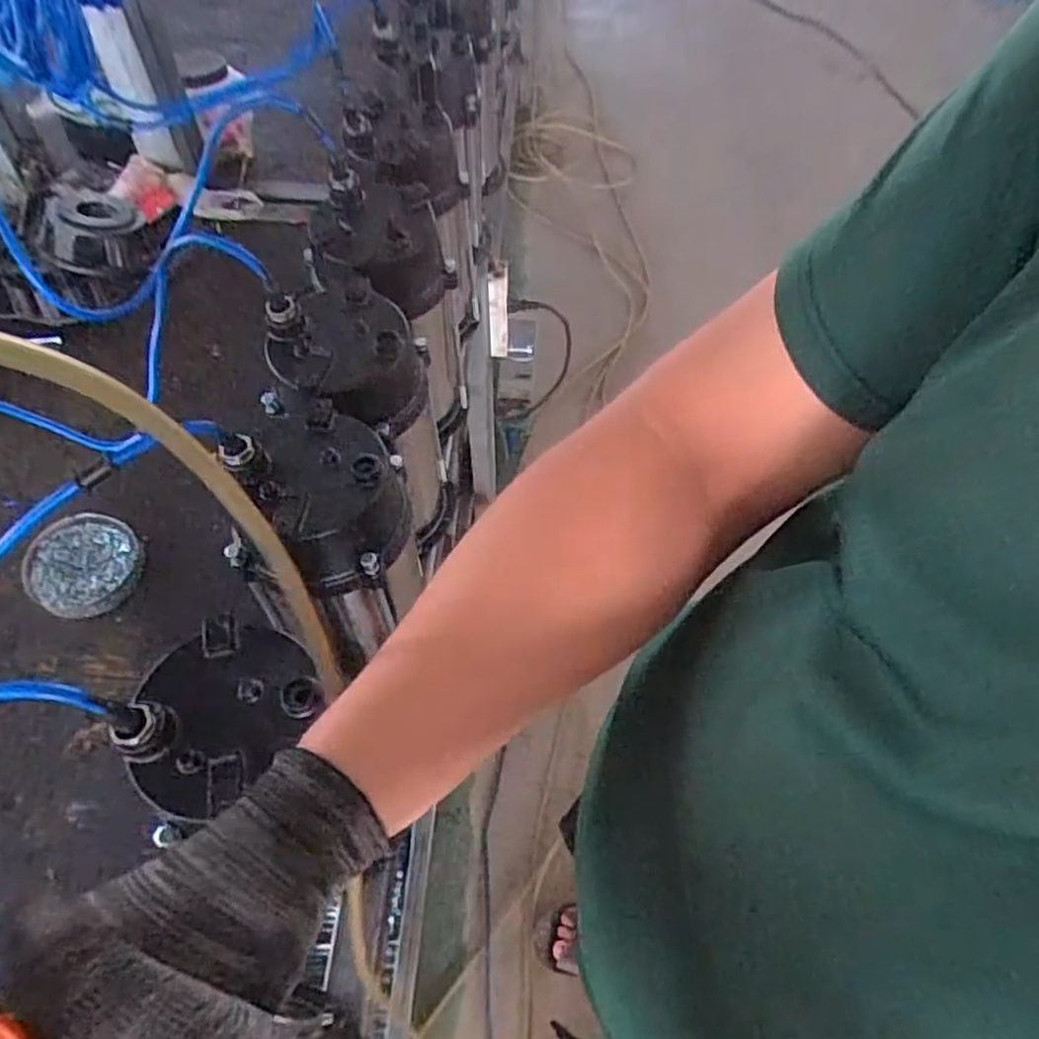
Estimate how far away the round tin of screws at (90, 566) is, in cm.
73.8
